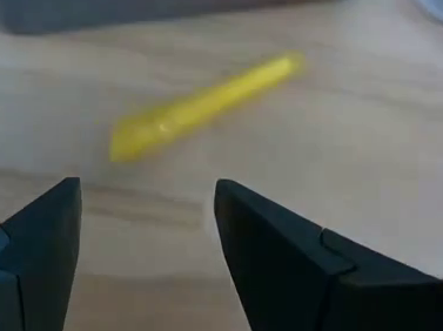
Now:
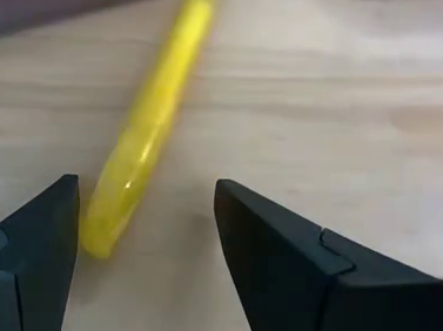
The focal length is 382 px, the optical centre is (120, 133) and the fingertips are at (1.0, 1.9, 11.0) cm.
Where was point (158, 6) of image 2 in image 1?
[301, 12]
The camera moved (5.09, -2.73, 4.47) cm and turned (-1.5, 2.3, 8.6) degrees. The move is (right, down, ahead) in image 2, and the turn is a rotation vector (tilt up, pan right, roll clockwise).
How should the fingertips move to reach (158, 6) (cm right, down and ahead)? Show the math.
Same point in image 1: (301, 12)
Lens distortion: small
Corrected for the turn = (301, 12) rotated by (1.5, -2.3, -8.6) degrees = (264, -21)
Disparity in x = 264 - 158 = 106 px
Pixels from centre = 264 - 120 = 144 px
Depth = (focal length × move right - pixels from centre × move ahead) / disparity = (382 × 5.09 - 144 × 4.47) / 106 = (1944.38 - 643.68) / 106 = 1300.7 / 106 = 12.3 cm
Right of the camera = (x - centre x) × depth / focal length = (158 - 120) × 12.3 / 382 = 1.2 cm
Down from the camera = (y - centre y) × depth / focal length = (6 - 133) × 12.3 / 382 = -4.1 cm
Offset = (right, down, depth) - fingertips = (1.2, -4.1, 12.3) - (1.0, 1.9, 11.0) = (0.2, -6.0, 1.3) cm
Would the fingertips close on that exact spot? no
